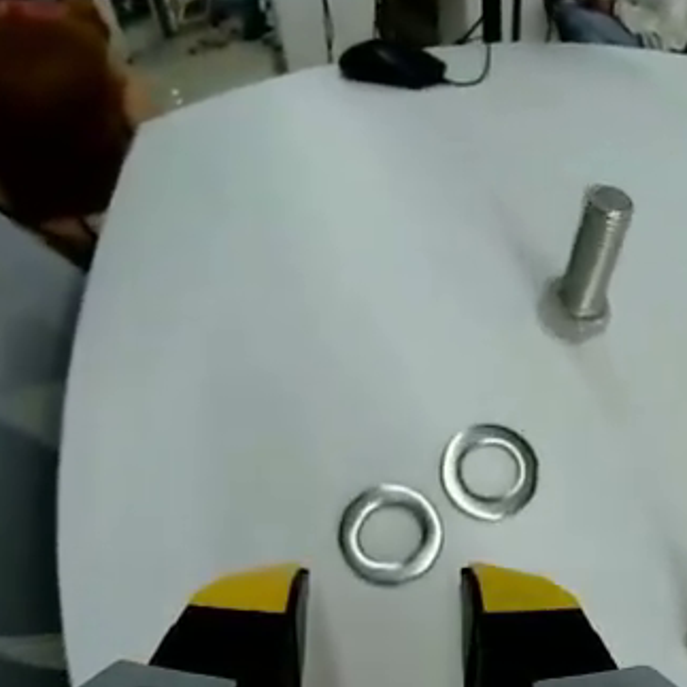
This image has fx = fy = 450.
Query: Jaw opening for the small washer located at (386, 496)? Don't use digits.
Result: four centimetres
